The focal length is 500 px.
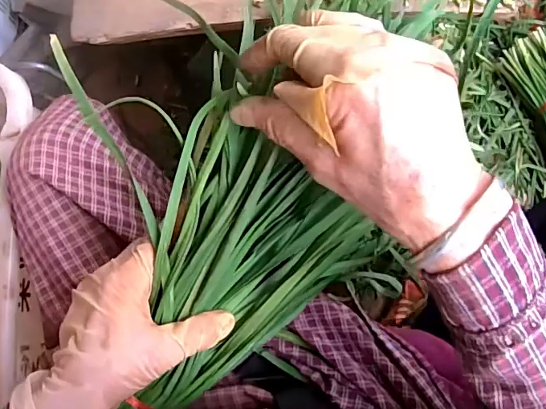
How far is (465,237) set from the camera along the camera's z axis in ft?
0.672

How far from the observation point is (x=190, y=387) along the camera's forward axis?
31.8 cm

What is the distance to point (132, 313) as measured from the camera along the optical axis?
0.904ft

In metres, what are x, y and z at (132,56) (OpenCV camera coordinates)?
(-0.244, -0.267, 0.833)

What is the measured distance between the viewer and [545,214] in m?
0.374

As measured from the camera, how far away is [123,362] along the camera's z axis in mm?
262

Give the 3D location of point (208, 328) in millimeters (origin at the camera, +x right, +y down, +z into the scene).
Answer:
(-38, 77, 296)

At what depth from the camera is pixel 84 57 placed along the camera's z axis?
86.3 centimetres

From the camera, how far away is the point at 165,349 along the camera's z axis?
0.904 ft

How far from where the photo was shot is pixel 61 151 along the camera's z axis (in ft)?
1.316

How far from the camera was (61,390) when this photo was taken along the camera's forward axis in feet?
0.826
